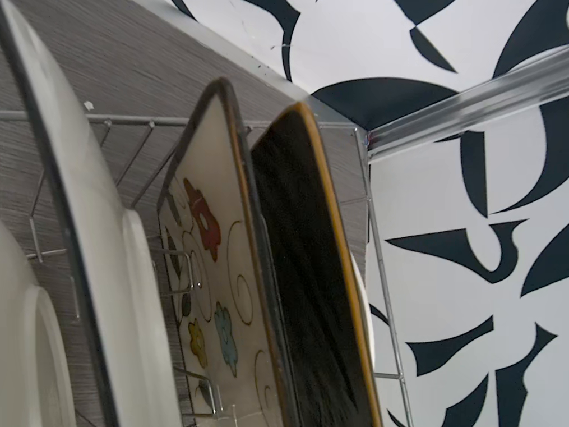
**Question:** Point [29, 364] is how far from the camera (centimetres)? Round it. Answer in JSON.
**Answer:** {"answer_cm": 12}

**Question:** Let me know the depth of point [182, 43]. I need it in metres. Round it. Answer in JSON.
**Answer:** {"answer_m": 0.38}

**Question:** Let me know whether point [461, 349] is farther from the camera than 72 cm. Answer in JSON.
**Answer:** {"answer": false}

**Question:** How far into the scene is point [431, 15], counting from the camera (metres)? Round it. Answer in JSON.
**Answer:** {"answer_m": 0.45}

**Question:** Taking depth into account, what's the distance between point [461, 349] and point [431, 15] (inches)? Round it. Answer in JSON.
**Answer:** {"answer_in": 14}

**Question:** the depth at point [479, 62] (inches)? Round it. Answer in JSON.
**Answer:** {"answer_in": 20}

